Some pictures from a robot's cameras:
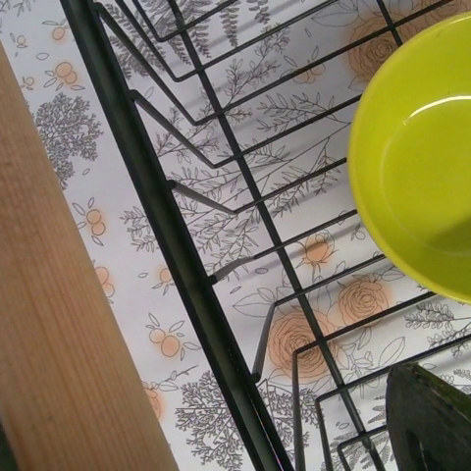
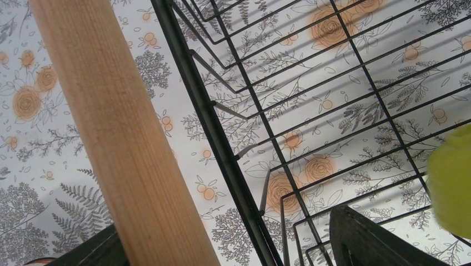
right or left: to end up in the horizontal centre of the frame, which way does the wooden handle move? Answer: right
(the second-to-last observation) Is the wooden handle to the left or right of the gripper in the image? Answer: left
